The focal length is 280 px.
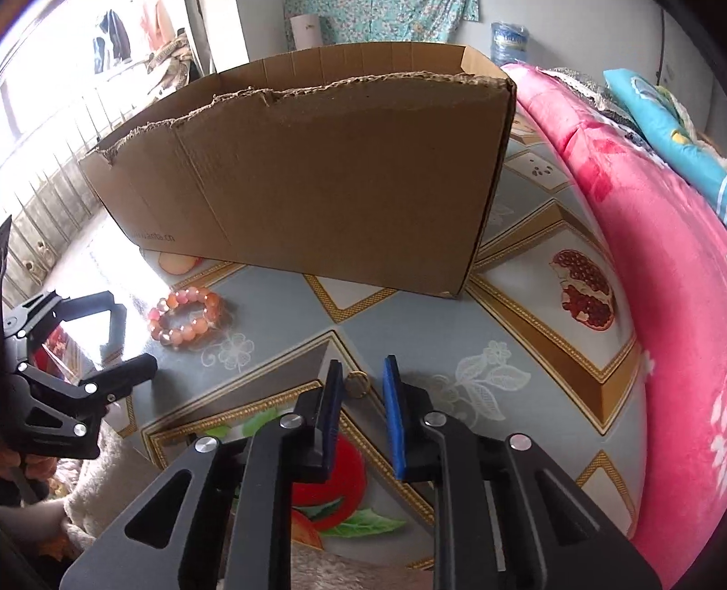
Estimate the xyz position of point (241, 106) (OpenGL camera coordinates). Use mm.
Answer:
(-45, 71, -80)

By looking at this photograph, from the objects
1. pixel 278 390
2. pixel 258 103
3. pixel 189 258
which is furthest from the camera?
pixel 189 258

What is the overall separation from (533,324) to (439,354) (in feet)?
0.185

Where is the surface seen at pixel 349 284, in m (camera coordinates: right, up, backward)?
(-0.008, 0.006, -0.161)

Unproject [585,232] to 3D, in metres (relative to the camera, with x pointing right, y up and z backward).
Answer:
(0.175, 0.050, -0.167)

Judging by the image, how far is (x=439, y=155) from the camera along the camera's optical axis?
0.275 feet

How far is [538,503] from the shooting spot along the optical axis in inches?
1.68

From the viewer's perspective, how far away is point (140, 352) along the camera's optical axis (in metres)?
0.143

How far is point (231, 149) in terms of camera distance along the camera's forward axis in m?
0.099

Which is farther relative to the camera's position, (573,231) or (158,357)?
(573,231)

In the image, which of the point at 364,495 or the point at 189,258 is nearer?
the point at 364,495

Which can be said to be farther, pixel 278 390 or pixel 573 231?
pixel 573 231

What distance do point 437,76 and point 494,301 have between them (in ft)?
0.388

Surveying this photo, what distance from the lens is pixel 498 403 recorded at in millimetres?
113

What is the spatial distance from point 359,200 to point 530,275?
0.376 ft

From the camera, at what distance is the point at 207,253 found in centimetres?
17.8

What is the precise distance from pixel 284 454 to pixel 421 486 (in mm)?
68

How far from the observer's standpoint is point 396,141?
0.084 meters

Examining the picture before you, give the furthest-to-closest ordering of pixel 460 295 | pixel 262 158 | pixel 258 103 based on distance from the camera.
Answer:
pixel 460 295, pixel 262 158, pixel 258 103

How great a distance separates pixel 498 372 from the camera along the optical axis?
0.122 meters

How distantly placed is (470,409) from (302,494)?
3.31 inches

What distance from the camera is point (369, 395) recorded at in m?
0.123
